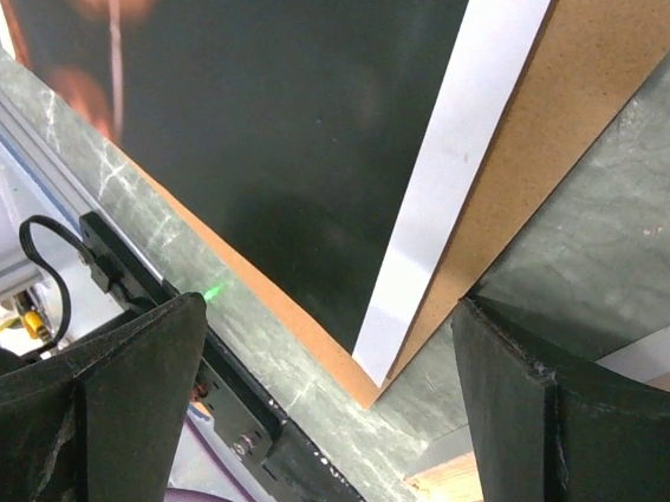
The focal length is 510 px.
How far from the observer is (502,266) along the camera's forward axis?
134mm

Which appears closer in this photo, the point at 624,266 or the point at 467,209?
the point at 624,266

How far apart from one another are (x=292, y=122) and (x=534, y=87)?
0.260ft

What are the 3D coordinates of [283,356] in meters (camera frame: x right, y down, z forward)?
(-0.026, 0.053, 0.260)

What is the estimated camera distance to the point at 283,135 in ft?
0.547

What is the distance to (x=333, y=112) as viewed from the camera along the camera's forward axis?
14.5 centimetres

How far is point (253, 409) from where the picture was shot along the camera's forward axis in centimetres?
30.4

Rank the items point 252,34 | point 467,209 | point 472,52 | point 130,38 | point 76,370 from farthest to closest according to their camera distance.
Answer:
1. point 130,38
2. point 252,34
3. point 467,209
4. point 472,52
5. point 76,370

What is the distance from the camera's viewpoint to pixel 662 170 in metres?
0.096

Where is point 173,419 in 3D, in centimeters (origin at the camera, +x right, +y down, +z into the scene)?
(-3.8, 4.0, 12.4)

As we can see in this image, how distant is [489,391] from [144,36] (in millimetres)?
177

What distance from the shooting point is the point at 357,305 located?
0.611 ft

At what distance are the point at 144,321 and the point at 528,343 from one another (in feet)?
0.270

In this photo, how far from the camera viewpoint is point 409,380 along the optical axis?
19.2 centimetres

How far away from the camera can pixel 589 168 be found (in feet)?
0.345

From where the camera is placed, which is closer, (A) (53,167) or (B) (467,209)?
(B) (467,209)

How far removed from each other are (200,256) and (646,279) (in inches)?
8.38

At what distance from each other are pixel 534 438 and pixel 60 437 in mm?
73

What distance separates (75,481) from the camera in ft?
0.266

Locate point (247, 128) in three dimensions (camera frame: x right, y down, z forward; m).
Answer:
(-0.030, -0.043, 0.178)

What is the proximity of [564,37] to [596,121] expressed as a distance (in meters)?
0.017

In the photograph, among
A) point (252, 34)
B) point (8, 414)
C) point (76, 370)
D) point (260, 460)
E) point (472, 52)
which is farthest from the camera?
point (260, 460)
